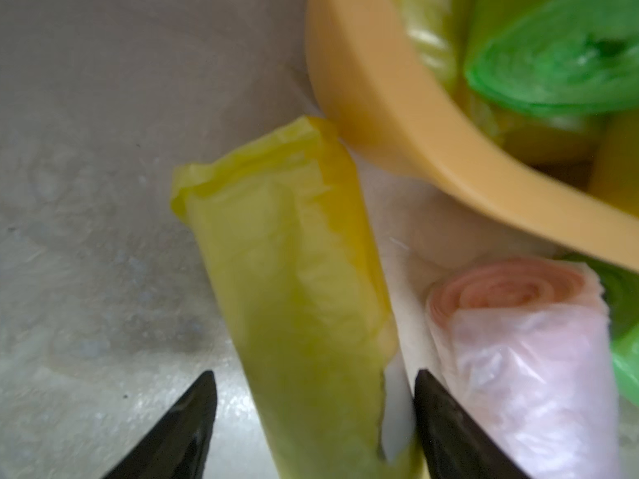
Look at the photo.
the depth move for the pink roll at 517,317 to reach the green roll at 572,50, relative to the camera, is closer
The gripper backs away from the green roll at 572,50 by moving to the left.
Best lateral move for the gripper to clear the pink roll at 517,317: left.
Vertical direction in the photo, the pink roll at 517,317 to the green roll at 572,50: up.
